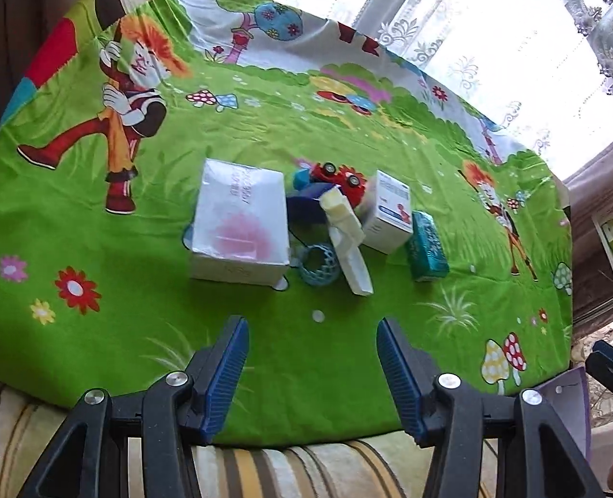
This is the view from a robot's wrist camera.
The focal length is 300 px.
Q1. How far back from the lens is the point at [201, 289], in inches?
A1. 7.9 in

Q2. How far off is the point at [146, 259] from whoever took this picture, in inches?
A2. 7.5 in

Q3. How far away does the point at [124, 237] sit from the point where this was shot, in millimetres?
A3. 192 mm

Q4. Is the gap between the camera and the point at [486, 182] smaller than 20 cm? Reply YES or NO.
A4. NO

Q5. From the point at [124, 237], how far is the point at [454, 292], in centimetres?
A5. 32.7 cm

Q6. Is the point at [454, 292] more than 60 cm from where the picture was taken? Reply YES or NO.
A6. NO

